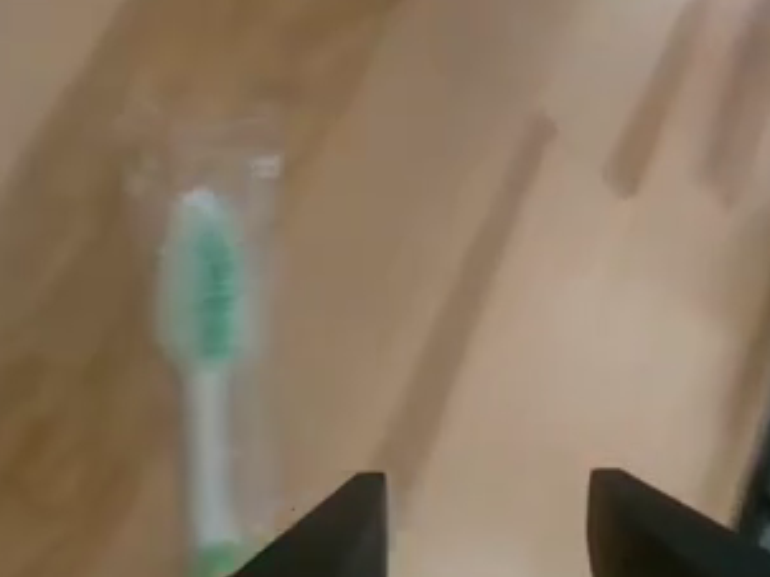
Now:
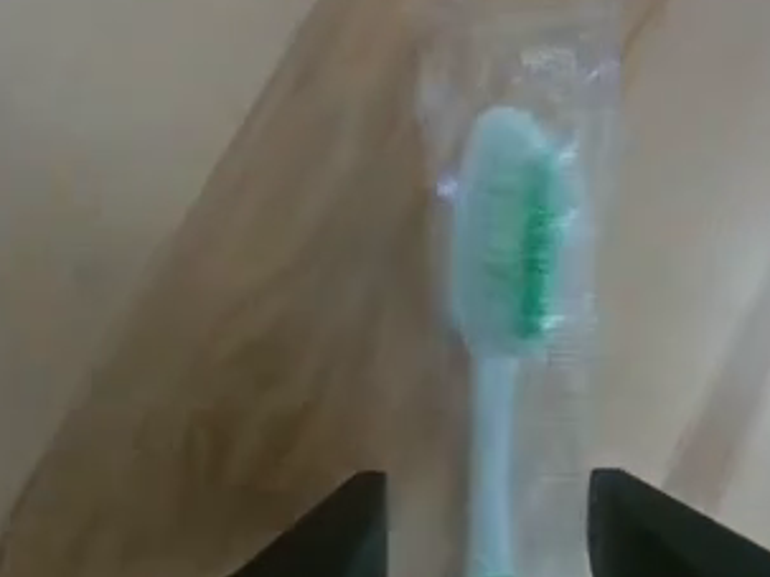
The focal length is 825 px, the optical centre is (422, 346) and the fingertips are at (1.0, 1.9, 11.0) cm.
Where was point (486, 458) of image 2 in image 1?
[201, 447]
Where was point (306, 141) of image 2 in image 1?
[39, 218]
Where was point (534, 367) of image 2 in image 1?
[235, 383]
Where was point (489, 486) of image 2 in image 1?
[204, 469]
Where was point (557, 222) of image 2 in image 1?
[234, 277]
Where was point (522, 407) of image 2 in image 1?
[228, 413]
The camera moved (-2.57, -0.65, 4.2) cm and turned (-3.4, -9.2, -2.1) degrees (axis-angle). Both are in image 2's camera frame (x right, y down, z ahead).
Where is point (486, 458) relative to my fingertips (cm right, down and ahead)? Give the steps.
Same point in image 1: (201, 447)
Lens distortion: small
Corrected for the turn = (201, 447) rotated by (3.4, 9.2, 2.1) degrees = (337, 390)
Disparity in x = 337 - 486 = -149 px
Pixels from centre = 337 - 422 = -85 px
Depth = (focal length * move right - pixels from centre * move ahead) / disparity = (825 * (-2.57) - (-85) * 4.2) / (-149) = (-2120.25 - (-357)) / (-149) = -1763.25 / (-149) = 11.8 cm
Right of the camera = (x - centre x) * depth / focal length = (486 - 422) * 11.8 / 825 = 0.9 cm
Down from the camera = (y - centre y) * depth / focal length = (458 - 346) * 11.8 / 825 = 1.6 cm
From the fingertips = (right, down, depth) - fingertips = (0.9, 1.6, 11.8) - (1.0, 1.9, 11.0) = (-0.1, -0.3, 0.8) cm
Would closing now pinch that exact spot? maybe
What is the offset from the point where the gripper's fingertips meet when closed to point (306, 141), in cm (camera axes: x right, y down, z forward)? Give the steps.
Same point in image 1: (39, 218)
Lens distortion: small
Corrected for the turn = (39, 218) rotated by (3.4, 9.2, 2.1) degrees = (192, 165)
Disparity in x = 192 - 306 = -114 px
Pixels from centre = 192 - 422 = -230 px
Depth = (focal length * move right - pixels from centre * move ahead) / disparity = (825 * (-2.57) - (-230) * 4.2) / (-114) = (-2120.25 - (-966)) / (-114) = -1154.25 / (-114) = 10.1 cm
Right of the camera = (x - centre x) * depth / focal length = (306 - 422) * 10.1 / 825 = -1.4 cm
Down from the camera = (y - centre y) * depth / focal length = (141 - 346) * 10.1 / 825 = -2.5 cm
From the fingertips = (right, down, depth) - fingertips = (-1.4, -2.5, 10.1) - (1.0, 1.9, 11.0) = (-2.4, -4.4, -0.9) cm
Would closing now pinch that exact spot? no
